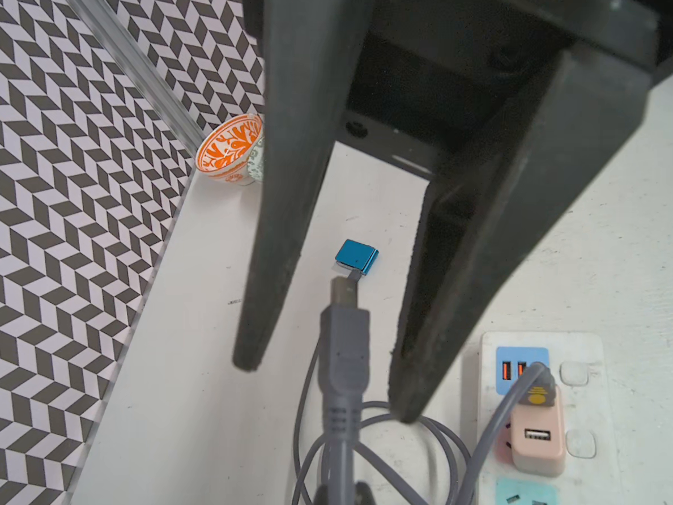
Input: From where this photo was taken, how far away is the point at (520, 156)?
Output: 7.1 cm
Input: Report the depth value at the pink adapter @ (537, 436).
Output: 19.8 cm
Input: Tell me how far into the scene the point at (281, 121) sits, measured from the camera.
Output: 6.9 cm
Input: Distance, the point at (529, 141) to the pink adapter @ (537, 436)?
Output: 18.3 cm
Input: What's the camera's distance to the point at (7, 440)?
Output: 36.0 cm
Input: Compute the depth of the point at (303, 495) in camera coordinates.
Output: 29.0 cm
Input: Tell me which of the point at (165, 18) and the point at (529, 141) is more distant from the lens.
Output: The point at (165, 18)
